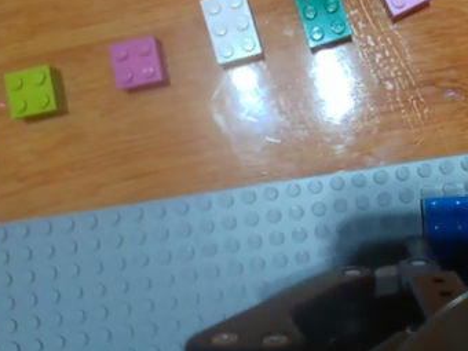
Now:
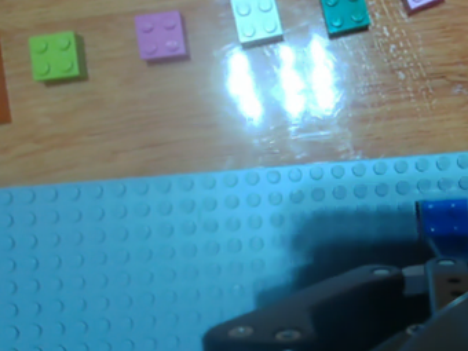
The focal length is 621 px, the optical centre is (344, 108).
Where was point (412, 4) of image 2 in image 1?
[394, 11]
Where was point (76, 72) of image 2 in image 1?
[53, 107]
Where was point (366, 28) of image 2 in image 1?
[349, 39]
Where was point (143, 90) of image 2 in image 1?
[125, 119]
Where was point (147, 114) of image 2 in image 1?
[131, 144]
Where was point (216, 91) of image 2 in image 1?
[199, 115]
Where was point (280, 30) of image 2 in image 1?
[259, 48]
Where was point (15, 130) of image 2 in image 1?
out of view
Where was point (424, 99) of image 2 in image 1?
[415, 109]
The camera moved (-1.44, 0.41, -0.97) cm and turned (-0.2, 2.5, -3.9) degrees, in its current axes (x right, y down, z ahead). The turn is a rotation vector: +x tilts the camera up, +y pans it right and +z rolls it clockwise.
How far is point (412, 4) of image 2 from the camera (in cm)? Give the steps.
Same point in image 1: (394, 11)
Lens distortion: small
Without the rotation = (394, 11) rotated by (0.2, -2.5, 3.9) degrees = (373, 12)
Shift in x = 373 - 412 = -39 px
Pixels from centre = 373 - 344 = 29 px
Depth = (focal length × move right - pixels from centre × move ahead) / shift = (621 × (-1.44) - 29 × (-0.97)) / (-39) = (-894.24 - (-28.13)) / (-39) = -866.11 / (-39) = 22.2 cm
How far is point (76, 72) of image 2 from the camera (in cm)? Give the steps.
Same point in image 1: (53, 107)
Lens distortion: small
Without the rotation = (53, 107) rotated by (0.2, -2.5, 3.9) degrees = (20, 84)
Shift in x = 20 - 76 = -56 px
Pixels from centre = 20 - 344 = -324 px
Depth = (focal length × move right - pixels from centre × move ahead) / shift = (621 × (-1.44) - (-324) × (-0.97)) / (-56) = (-894.24 - 314.28) / (-56) = -1208.52 / (-56) = 21.6 cm
